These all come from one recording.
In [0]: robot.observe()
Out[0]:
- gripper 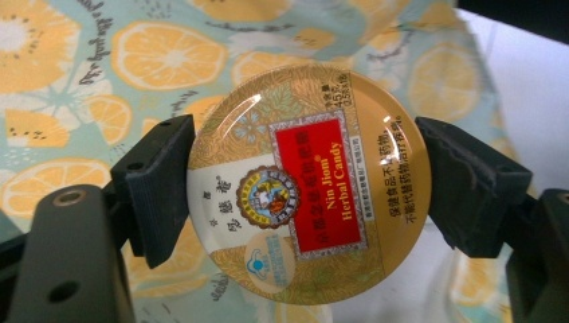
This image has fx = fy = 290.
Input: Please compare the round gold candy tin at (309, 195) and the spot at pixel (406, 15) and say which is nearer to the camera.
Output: the round gold candy tin at (309, 195)
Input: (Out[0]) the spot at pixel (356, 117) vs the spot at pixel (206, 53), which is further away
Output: the spot at pixel (206, 53)
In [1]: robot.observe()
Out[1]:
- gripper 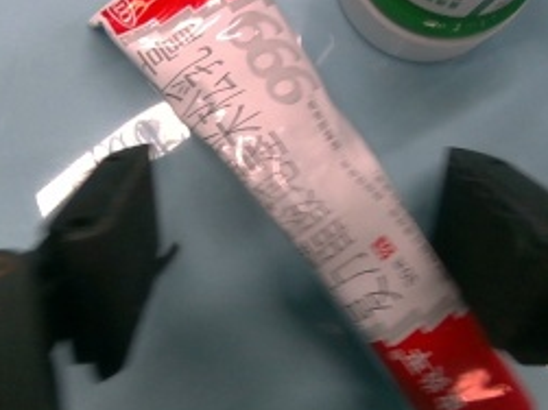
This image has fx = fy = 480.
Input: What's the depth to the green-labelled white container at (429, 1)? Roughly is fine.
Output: 9cm
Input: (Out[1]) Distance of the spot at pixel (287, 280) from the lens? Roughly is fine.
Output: 11cm
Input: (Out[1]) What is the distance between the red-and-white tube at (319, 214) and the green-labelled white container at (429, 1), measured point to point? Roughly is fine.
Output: 4cm
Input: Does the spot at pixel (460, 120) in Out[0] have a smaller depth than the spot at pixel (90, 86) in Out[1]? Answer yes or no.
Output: no
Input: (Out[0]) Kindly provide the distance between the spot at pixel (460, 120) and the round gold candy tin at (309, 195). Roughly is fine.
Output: 16cm
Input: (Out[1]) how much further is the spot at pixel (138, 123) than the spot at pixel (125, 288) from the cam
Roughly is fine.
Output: 4cm
